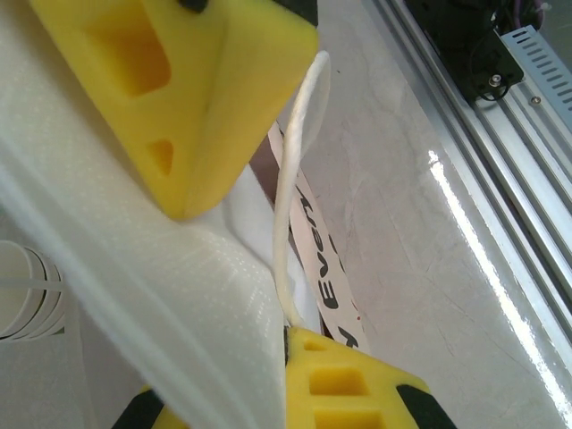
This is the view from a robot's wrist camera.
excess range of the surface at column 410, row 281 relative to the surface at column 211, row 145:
33 centimetres.
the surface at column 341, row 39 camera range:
50 centimetres.
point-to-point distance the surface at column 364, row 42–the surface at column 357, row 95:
9 centimetres.
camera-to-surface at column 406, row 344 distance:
37 centimetres.
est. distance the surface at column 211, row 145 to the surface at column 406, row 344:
38 centimetres.
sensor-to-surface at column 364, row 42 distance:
49 centimetres.
